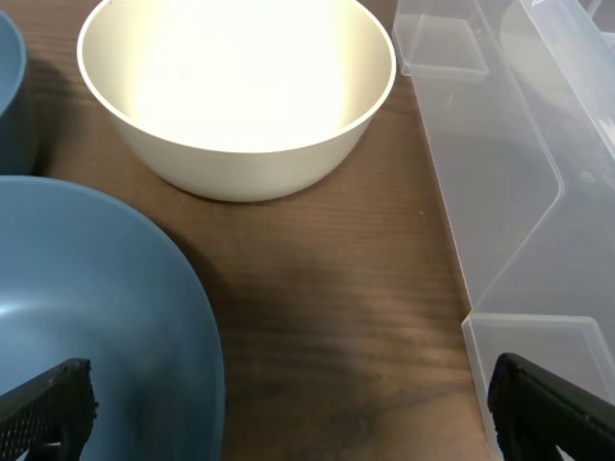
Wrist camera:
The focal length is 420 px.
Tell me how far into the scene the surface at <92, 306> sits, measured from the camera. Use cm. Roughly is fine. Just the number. 19
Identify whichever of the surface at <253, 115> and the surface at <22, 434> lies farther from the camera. surface at <253, 115>
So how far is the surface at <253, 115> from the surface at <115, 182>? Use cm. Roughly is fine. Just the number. 10
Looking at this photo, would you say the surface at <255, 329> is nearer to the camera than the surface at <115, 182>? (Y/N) Y
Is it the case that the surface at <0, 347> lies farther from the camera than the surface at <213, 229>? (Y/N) N
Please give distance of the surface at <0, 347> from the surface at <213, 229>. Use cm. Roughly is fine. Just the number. 11
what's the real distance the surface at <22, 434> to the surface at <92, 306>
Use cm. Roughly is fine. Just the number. 14
